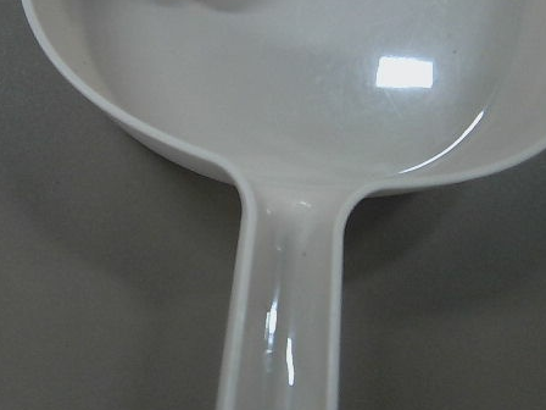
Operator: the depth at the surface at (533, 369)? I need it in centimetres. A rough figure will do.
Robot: 24 centimetres.
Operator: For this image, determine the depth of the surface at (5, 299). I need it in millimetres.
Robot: The surface at (5, 299) sits about 214 millimetres away.
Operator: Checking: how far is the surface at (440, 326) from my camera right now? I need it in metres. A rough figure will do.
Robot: About 0.23 metres from the camera.
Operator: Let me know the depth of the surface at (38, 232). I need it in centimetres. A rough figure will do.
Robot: It's about 22 centimetres away.
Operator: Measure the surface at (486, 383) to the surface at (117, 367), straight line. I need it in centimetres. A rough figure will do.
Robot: Roughly 14 centimetres in a straight line.
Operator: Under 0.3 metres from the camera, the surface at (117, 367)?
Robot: yes
